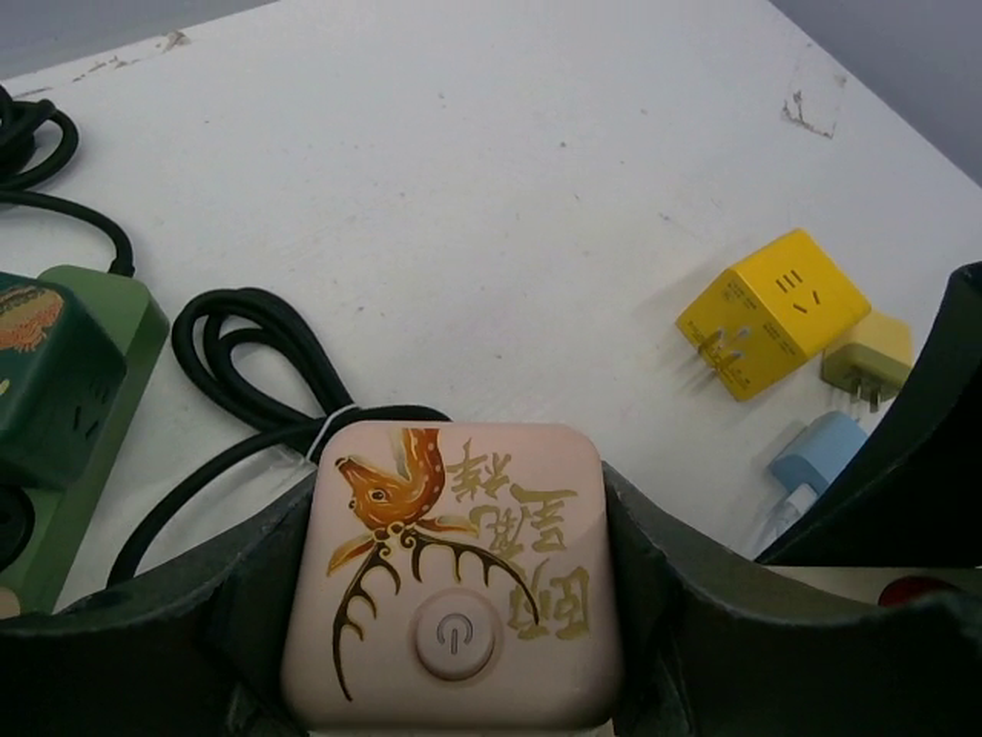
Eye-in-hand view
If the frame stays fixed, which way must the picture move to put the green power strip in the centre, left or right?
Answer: right
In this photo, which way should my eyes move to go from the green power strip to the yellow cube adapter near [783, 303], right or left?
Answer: right
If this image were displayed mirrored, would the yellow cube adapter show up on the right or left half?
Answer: left
